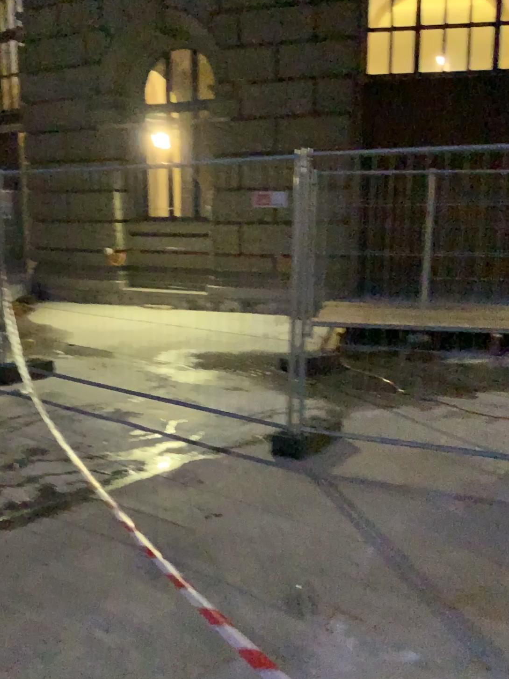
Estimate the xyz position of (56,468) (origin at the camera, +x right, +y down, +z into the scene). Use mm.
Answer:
(-1229, 797, 4575)

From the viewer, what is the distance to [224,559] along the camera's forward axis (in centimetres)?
340

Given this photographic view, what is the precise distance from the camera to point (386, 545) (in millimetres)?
3585

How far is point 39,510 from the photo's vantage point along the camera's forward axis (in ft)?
12.8

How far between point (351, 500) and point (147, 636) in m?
1.72

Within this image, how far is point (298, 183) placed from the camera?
4708 millimetres

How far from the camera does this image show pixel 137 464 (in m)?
4.73

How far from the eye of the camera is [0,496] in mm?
4090

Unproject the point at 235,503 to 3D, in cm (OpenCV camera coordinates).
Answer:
(-11, 91, 410)

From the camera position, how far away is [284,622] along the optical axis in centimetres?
286

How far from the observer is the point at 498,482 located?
442cm

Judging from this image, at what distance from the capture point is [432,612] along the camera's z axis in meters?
2.96

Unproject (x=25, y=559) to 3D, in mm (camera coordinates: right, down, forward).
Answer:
(-1044, 999, 3338)
